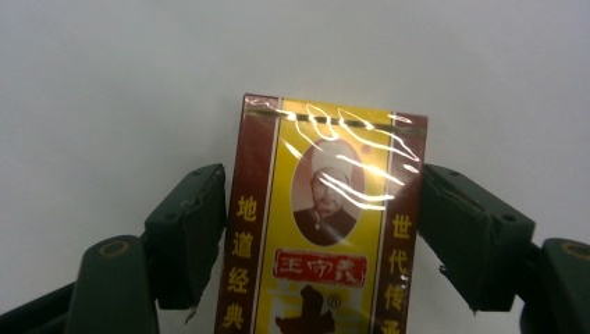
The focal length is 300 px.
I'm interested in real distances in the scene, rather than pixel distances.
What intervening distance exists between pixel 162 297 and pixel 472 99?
0.13 meters

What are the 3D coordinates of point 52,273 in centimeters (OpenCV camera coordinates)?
(-9.5, 4.2, 11.8)

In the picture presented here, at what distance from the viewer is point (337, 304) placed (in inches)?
3.12

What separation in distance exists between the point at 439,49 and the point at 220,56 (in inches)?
3.52

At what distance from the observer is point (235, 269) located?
0.08 metres

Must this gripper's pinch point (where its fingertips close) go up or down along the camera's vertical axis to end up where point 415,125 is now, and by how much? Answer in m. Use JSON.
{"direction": "up", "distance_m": 0.017}

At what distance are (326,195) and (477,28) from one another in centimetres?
10.4

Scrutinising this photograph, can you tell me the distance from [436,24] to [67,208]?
0.546 ft

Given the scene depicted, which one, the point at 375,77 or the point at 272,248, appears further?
the point at 375,77

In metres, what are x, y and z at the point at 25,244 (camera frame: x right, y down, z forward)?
(-0.105, 0.030, 0.118)

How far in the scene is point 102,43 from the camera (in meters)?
0.12

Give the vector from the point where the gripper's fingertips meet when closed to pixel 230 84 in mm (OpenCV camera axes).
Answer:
(-35, -40, 9)

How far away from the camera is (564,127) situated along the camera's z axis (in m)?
0.12

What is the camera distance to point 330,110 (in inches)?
3.16

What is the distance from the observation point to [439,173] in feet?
0.27

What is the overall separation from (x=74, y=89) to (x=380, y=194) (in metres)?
0.12

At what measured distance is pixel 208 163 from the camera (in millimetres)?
121

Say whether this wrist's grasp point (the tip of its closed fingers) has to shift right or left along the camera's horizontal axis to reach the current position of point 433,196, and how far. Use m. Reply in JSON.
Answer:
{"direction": "right", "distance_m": 0.028}

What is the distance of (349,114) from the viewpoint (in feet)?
0.26

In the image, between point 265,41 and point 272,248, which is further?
point 265,41

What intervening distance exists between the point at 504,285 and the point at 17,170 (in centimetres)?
16.6

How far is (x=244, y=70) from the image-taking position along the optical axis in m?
0.12

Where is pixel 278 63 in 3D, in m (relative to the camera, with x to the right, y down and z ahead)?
(-0.006, -0.042, 0.123)

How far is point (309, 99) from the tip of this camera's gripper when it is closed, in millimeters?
35

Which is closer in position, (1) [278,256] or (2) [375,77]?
(1) [278,256]
